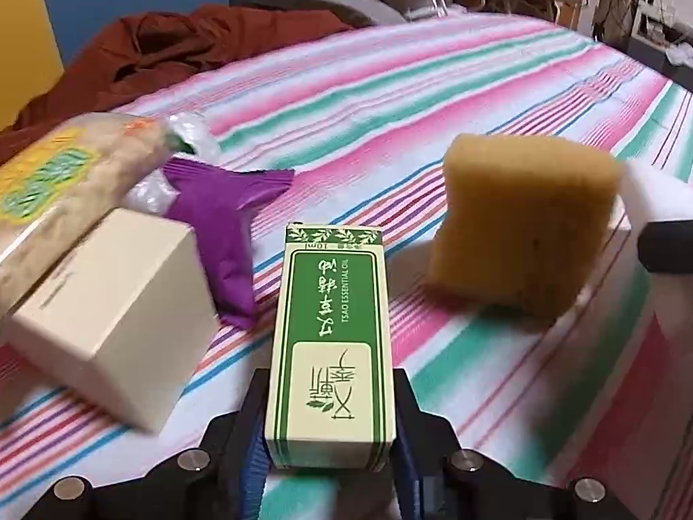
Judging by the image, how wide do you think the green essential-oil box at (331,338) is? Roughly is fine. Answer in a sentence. I'd put it at 30 millimeters.
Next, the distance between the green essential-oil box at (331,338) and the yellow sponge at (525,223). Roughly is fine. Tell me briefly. roughly 72 millimeters
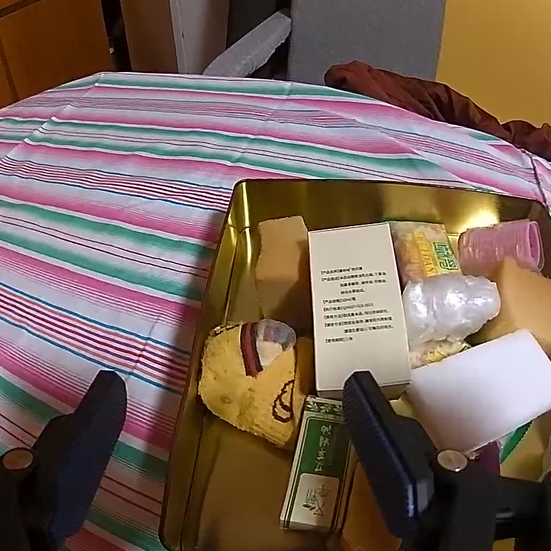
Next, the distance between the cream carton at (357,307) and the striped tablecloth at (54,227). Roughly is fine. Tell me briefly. roughly 308 millimeters
